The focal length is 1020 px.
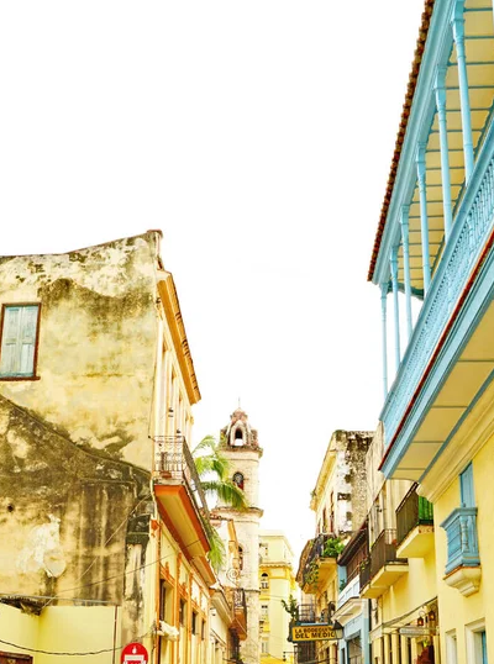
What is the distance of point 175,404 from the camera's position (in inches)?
914

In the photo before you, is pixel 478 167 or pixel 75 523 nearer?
pixel 478 167

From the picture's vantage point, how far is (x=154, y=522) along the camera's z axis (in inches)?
708

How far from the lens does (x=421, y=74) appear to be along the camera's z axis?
1083cm

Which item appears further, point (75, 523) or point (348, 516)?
point (348, 516)

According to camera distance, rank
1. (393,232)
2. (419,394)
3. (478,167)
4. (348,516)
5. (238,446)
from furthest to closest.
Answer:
(238,446) > (348,516) > (393,232) > (419,394) > (478,167)

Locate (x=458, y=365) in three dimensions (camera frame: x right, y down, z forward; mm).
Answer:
(1898, 304, 9140)

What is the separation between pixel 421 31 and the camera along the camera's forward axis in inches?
399

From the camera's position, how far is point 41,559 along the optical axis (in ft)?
57.7

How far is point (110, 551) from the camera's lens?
57.5 feet

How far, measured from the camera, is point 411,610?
18.1m

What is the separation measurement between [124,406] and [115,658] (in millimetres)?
4385

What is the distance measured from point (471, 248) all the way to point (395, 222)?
541 centimetres

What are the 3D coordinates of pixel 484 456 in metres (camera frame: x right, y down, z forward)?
(2.44, 1.27, 10.44)

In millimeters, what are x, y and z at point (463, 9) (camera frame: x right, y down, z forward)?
(2004, -2986, 9477)

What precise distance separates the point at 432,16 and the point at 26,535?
38.4 ft

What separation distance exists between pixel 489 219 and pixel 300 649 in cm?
4393

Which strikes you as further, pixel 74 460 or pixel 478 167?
pixel 74 460

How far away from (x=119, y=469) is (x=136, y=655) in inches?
143

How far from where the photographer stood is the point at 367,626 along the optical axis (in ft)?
86.4

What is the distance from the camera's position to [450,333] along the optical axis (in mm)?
8778

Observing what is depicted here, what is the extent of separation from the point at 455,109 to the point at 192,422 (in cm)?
1767

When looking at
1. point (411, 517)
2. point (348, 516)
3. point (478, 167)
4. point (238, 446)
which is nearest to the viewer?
point (478, 167)
